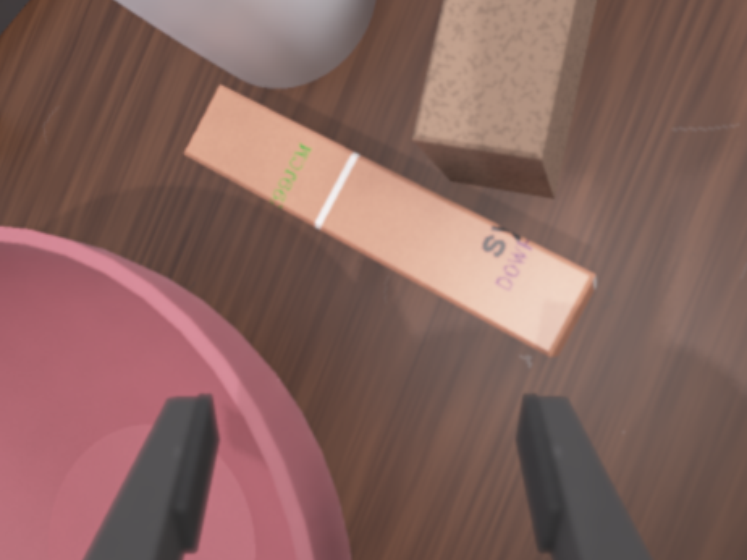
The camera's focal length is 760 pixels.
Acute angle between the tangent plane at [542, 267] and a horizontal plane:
0°
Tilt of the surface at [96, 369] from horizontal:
43°
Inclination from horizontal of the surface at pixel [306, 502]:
90°
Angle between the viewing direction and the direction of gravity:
17°
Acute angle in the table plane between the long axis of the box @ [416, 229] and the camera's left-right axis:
30°
